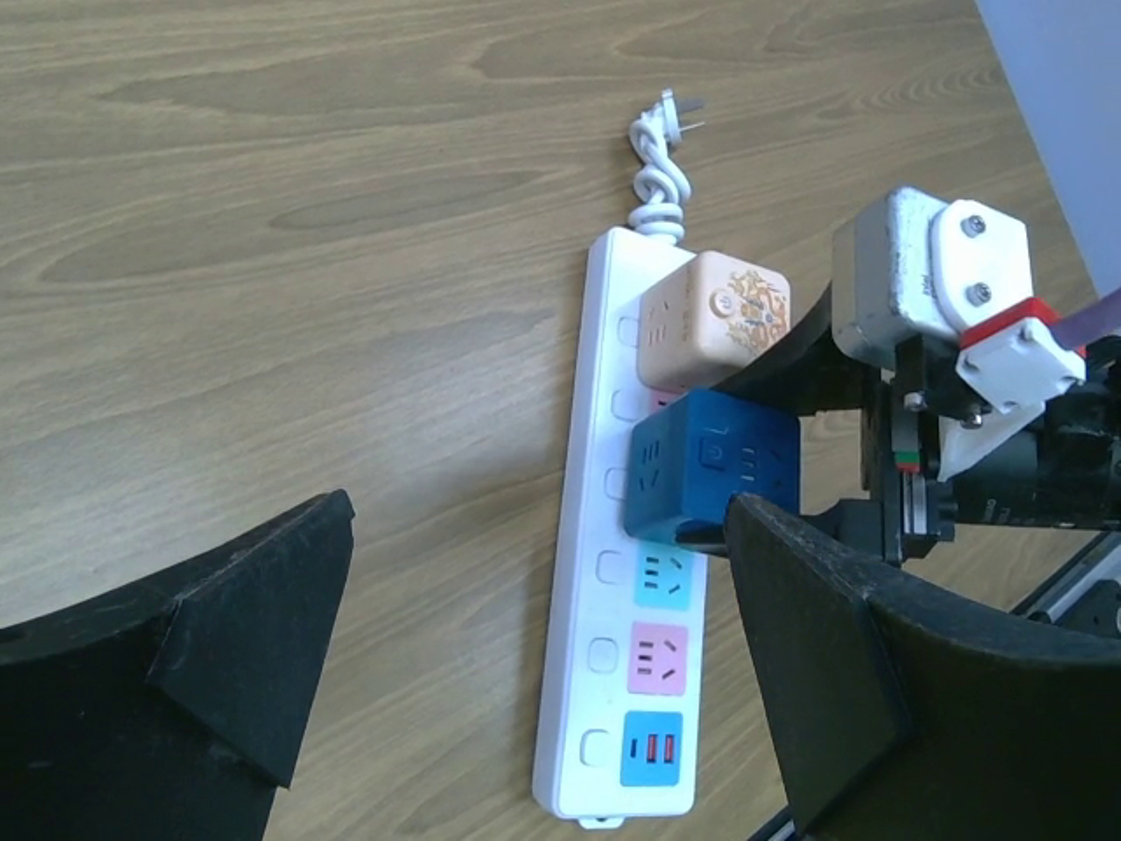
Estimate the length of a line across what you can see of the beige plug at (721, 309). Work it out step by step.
True size ~ 8.2 cm
Edges: (639, 367), (776, 272)
Size in pixels = sqrt((776 - 639)**2 + (367 - 272)**2) = 167 px
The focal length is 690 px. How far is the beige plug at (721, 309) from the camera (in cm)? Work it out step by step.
Distance from the camera = focal length * true size / size in pixels = 690 * 8.2 / 167 = 33.9 cm
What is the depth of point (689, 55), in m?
0.469
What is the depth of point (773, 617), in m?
0.120
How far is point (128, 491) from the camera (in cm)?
28.2
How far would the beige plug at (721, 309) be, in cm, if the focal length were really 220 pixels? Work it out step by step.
Distance from the camera = focal length * true size / size in pixels = 220 * 8.2 / 167 = 10.8 cm
